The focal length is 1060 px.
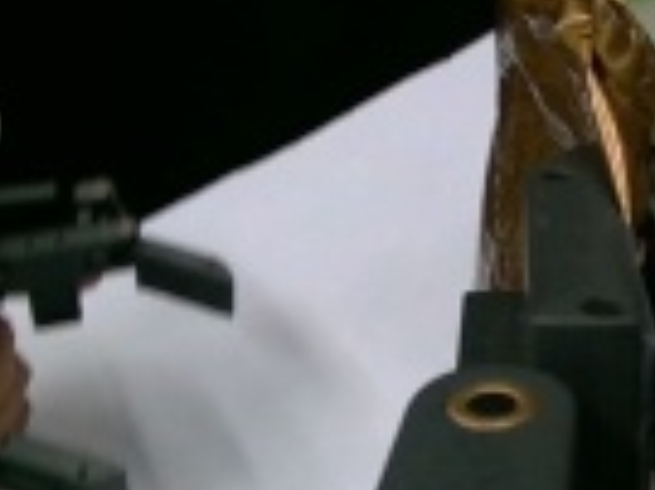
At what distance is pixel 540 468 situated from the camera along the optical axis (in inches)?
2.51

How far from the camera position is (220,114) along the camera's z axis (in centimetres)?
135.1

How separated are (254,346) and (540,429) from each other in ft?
1.348

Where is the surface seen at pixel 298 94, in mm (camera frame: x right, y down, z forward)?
(-33, -194, 1379)

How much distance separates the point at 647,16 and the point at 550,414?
231 mm

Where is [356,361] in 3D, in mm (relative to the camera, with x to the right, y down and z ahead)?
(14, 47, 441)

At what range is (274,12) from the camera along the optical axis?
1.313m

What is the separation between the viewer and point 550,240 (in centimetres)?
8.9

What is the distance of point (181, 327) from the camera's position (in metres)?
0.505

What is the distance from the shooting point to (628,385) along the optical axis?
0.249ft

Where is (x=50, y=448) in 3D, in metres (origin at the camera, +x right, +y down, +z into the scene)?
(-0.087, 0.066, 0.376)

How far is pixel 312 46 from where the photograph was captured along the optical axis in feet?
4.442

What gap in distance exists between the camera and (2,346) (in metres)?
0.406

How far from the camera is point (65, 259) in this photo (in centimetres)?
40.8

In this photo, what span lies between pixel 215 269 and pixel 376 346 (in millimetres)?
76
